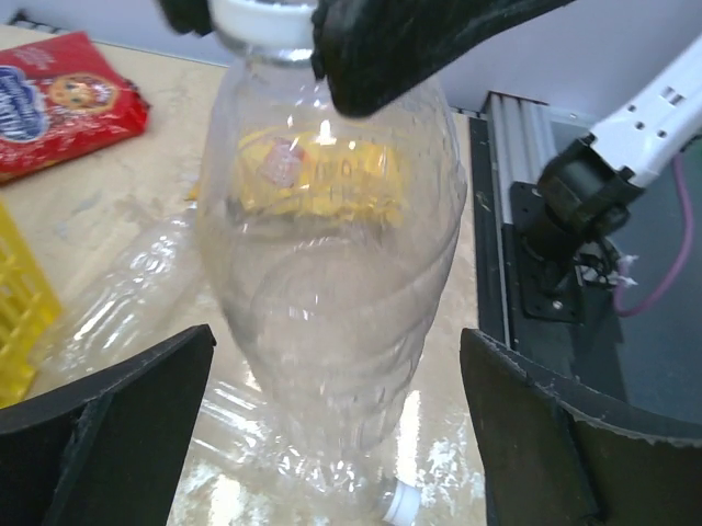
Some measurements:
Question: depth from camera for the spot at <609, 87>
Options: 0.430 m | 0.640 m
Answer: 0.640 m

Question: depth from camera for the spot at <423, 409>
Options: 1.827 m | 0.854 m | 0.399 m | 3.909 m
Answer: 0.399 m

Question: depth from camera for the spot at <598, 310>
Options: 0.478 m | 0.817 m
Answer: 0.478 m

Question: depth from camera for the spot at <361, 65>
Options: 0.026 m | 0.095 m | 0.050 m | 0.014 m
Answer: 0.050 m

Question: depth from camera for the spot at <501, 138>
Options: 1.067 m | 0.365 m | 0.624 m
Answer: 0.624 m

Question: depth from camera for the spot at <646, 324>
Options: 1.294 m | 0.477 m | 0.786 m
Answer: 0.477 m

